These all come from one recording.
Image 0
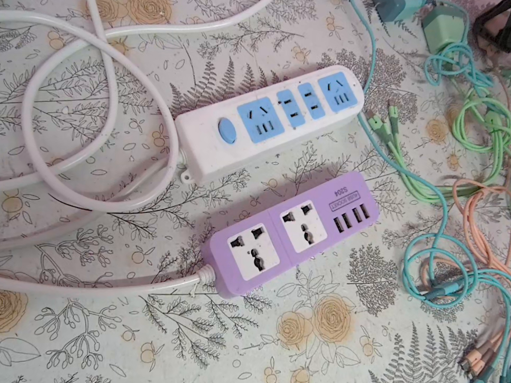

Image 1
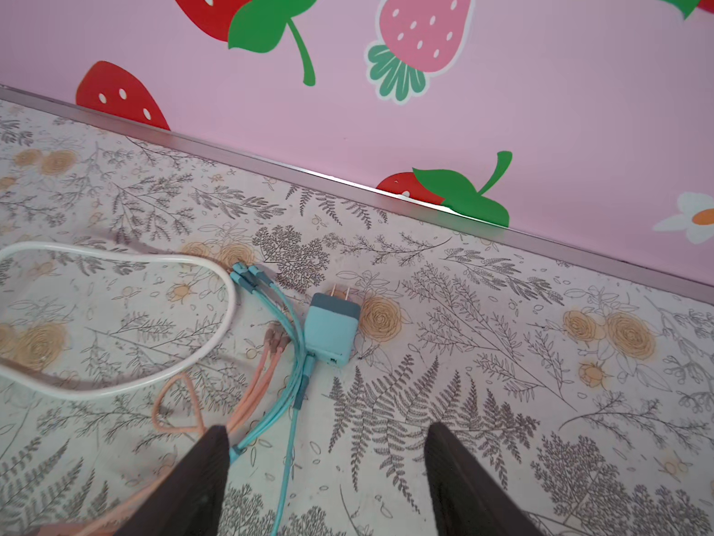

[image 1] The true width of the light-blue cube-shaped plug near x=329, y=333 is 4.1cm.
